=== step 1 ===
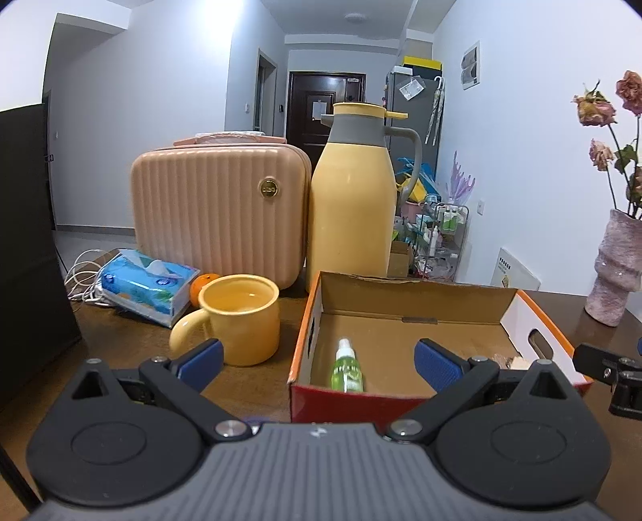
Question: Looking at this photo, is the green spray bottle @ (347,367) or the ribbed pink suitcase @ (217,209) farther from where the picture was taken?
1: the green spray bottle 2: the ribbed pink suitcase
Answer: 2: the ribbed pink suitcase

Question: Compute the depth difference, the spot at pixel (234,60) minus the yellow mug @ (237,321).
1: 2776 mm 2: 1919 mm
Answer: 2: 1919 mm

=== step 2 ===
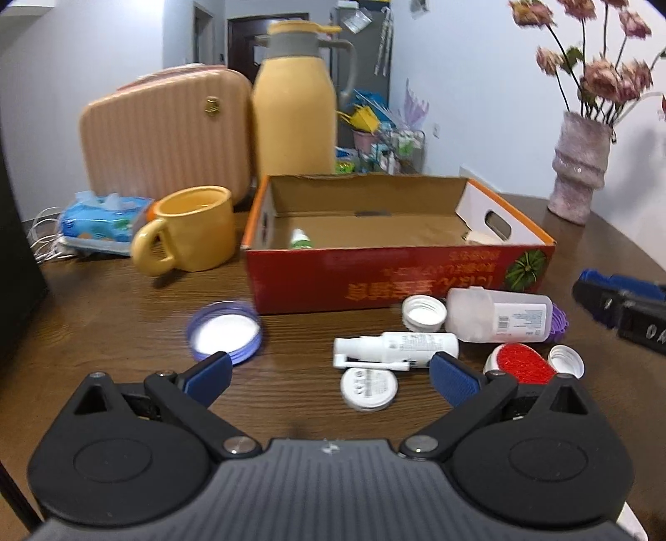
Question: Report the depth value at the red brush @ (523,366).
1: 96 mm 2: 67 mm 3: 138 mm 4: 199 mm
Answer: 4: 199 mm

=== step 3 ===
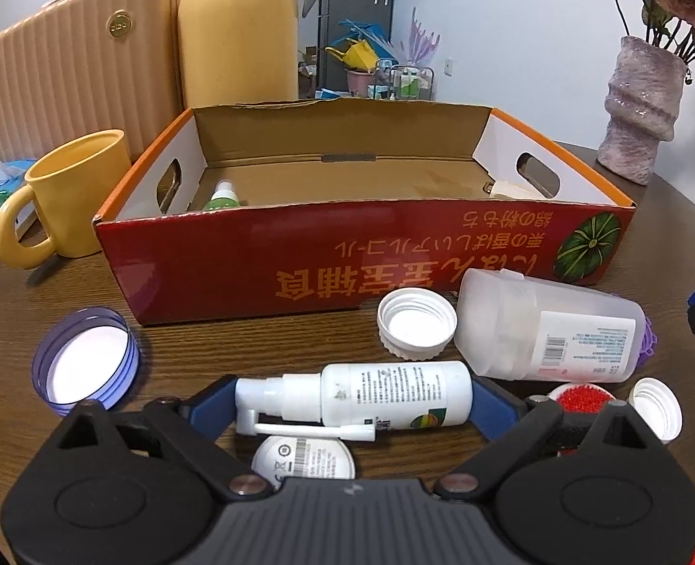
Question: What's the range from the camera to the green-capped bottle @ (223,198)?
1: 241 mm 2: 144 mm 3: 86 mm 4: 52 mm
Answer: 1: 241 mm

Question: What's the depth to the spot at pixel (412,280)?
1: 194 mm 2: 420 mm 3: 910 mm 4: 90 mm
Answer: 1: 194 mm

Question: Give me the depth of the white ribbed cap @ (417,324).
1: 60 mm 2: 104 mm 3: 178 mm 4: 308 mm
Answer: 3: 178 mm

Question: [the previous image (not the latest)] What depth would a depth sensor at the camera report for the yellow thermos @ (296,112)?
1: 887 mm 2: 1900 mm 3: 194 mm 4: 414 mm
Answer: 4: 414 mm

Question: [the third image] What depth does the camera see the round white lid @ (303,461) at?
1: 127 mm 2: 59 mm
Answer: 1: 127 mm

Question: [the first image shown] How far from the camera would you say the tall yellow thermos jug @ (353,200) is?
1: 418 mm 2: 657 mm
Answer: 1: 418 mm

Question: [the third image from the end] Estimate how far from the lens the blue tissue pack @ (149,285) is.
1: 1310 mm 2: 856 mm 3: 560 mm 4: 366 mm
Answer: 4: 366 mm

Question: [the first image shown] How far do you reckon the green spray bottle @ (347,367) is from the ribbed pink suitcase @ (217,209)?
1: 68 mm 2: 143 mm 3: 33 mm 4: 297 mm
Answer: 4: 297 mm

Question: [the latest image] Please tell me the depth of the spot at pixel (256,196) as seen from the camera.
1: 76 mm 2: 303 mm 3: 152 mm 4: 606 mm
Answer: 2: 303 mm

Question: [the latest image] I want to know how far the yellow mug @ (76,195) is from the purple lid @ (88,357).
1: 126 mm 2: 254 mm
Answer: 1: 126 mm

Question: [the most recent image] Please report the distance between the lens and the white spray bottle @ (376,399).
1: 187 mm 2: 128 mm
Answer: 2: 128 mm

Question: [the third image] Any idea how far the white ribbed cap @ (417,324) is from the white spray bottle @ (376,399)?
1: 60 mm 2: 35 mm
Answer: 1: 60 mm

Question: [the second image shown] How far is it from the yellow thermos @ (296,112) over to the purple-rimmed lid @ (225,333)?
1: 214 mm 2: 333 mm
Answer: 2: 333 mm

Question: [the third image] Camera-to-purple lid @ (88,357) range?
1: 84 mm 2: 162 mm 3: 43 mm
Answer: 2: 162 mm

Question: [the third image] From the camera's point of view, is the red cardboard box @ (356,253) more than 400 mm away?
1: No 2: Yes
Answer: 1: No

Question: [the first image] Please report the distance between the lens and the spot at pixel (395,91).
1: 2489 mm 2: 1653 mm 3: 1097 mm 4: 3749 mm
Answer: 1: 2489 mm

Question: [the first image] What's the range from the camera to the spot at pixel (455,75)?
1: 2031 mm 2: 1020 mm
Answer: 1: 2031 mm

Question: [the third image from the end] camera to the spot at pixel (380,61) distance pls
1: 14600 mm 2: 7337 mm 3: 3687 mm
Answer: 3: 3687 mm

